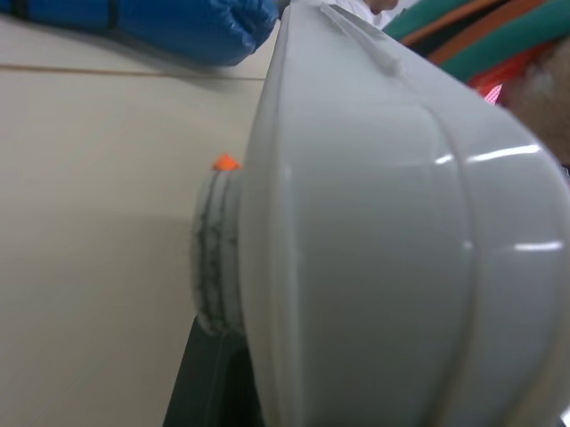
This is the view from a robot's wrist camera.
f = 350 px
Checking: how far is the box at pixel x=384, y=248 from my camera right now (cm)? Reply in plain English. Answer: 5.2 centimeters.
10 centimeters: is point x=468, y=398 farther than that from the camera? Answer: no
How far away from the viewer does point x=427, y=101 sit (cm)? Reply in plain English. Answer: It's about 6.4 centimeters away.
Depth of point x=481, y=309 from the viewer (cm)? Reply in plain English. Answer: It's about 5.0 centimeters away.
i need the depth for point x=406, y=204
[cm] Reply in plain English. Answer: Its depth is about 5.3 centimeters.
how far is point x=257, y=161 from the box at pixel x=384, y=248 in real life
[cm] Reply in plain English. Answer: It comes to 2.7 centimeters.
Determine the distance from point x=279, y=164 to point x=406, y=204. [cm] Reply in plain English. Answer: Somewhere around 2.1 centimeters.
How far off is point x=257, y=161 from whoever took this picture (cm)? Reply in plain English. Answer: 6.3 centimeters from the camera.
